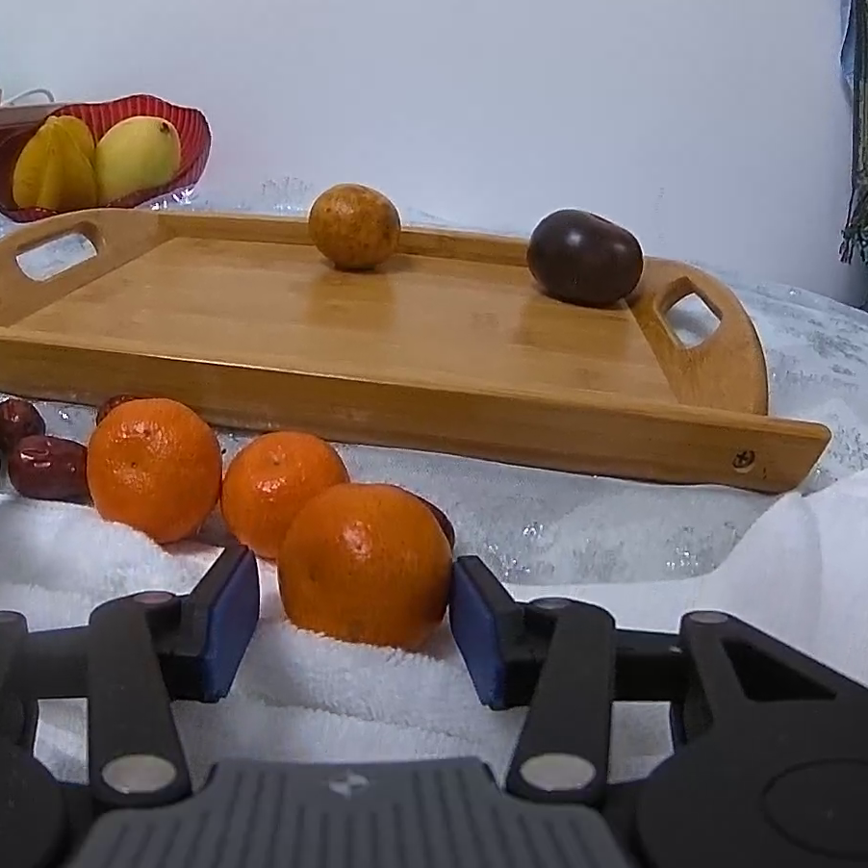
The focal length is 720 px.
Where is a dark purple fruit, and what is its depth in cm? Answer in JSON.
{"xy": [581, 257], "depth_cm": 36.1}
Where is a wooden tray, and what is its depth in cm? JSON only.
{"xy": [443, 348], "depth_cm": 30.5}
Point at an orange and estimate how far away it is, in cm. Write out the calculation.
Position in the image: (362, 556)
Edge pixels: (354, 641), (376, 484)
Size in pixels = sqrt((376 - 354)**2 + (641 - 484)**2) = 159 px
Physical size ~ 3.4 cm
Distance = focal length * physical size / size in pixels = 720 * 3.4 / 159 = 15.4 cm
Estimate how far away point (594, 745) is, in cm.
6.2
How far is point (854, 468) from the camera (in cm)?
24.0
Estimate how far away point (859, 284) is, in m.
0.687
